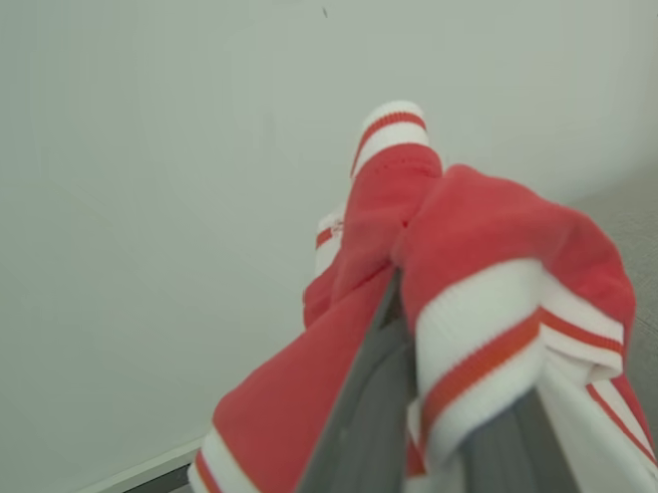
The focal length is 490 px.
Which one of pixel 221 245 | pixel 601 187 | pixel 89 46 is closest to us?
pixel 89 46

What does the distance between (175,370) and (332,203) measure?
292 millimetres

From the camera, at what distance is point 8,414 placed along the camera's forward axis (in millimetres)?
620

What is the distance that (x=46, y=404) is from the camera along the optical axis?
0.63 m

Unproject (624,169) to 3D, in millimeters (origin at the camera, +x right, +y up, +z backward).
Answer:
(541, 143, -805)

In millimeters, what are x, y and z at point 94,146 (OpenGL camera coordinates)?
(-225, 98, -527)

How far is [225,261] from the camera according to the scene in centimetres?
62.8

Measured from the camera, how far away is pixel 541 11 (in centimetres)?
61.4

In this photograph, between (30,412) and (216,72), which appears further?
(30,412)

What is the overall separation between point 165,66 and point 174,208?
0.496 feet

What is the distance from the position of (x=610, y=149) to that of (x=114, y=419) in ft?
2.81

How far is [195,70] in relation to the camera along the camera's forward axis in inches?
20.62

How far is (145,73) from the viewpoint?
0.51 metres

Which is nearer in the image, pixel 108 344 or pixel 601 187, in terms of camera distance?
pixel 108 344

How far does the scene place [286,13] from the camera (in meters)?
0.53

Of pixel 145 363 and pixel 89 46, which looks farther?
pixel 145 363

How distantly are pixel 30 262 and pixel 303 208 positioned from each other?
28.6cm

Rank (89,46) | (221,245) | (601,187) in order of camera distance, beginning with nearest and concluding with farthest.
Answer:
(89,46), (221,245), (601,187)

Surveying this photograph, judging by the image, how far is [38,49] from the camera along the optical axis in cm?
47.7

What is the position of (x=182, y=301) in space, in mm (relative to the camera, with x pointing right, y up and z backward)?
(-170, -66, -633)

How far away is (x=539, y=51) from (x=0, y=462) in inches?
33.86

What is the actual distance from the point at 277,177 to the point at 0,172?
0.852ft

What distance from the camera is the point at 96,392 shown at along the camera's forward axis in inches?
25.45
